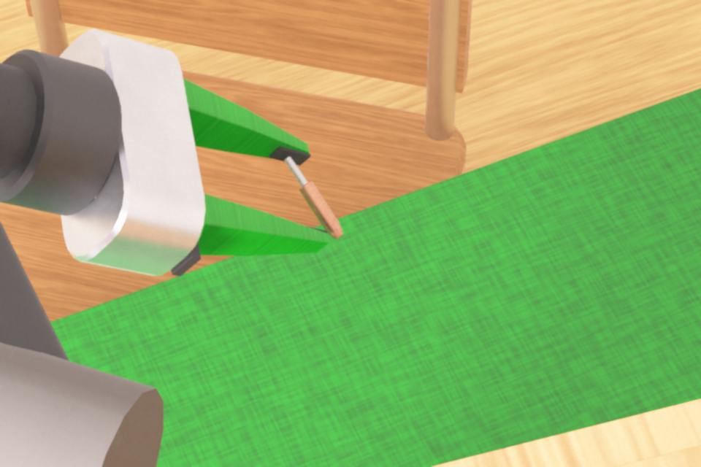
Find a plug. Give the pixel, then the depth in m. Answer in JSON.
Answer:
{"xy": [316, 202], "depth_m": 1.009}

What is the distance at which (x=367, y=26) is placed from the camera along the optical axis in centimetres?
173.9

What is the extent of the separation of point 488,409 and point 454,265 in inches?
4.26

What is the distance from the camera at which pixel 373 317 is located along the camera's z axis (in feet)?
4.019

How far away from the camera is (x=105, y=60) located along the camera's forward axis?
92.4 centimetres

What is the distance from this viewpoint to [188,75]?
6.152 feet

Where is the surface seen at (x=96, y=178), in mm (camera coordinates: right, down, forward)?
(-117, -25, 895)

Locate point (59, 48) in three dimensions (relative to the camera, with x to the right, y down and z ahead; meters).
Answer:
(-0.278, -0.177, 1.856)

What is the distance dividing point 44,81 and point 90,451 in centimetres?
26.9

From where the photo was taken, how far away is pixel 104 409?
0.668m

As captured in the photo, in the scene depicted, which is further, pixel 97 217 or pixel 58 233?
pixel 58 233

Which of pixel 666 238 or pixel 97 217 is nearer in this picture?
pixel 97 217

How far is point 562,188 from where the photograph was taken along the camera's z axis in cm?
128.3

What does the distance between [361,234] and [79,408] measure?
60.6 centimetres

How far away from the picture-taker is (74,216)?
91.9 centimetres

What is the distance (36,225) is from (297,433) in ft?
2.167

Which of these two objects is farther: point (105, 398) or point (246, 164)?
point (246, 164)

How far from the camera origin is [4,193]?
2.920 feet
